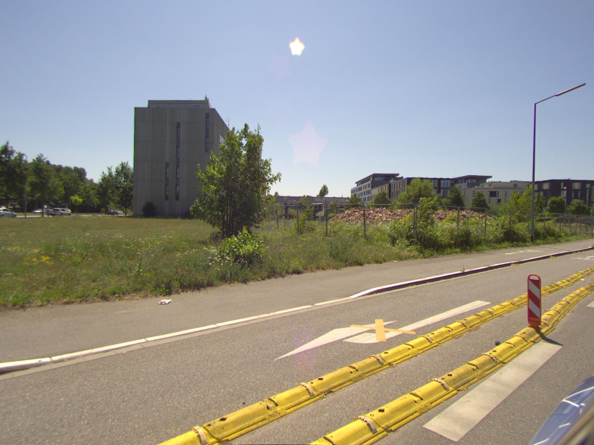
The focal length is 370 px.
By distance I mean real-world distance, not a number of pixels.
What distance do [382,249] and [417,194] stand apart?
198ft

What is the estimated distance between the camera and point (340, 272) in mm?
9543

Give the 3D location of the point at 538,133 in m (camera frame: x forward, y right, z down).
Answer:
(22.78, 14.41, -5.13)

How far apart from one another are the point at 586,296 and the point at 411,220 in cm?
821

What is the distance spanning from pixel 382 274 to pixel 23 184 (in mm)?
61598

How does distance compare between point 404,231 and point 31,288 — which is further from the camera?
point 404,231

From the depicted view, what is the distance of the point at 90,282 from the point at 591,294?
389 inches

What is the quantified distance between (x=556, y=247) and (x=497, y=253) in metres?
6.88

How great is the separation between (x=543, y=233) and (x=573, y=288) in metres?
19.9

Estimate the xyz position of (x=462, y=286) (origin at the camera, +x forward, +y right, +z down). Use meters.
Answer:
(8.52, 3.72, 1.39)

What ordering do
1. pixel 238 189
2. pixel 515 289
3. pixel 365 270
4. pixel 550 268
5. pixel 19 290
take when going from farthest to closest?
1. pixel 238 189
2. pixel 550 268
3. pixel 365 270
4. pixel 515 289
5. pixel 19 290

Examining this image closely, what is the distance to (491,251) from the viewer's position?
55.5 feet

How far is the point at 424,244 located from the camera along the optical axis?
1423 centimetres

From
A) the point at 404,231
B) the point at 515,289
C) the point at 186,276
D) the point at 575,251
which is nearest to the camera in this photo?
the point at 186,276

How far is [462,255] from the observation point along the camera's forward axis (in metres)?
14.6

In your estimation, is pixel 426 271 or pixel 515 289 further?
pixel 426 271

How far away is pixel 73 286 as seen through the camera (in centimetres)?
622

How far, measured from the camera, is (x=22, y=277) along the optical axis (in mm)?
6751

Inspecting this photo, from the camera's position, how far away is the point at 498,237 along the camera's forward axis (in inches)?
796

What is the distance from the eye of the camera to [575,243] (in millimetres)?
24355

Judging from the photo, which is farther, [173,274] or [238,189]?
[238,189]

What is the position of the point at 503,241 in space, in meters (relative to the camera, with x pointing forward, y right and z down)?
(20.53, 11.14, 0.96)

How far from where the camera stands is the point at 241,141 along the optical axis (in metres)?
16.3
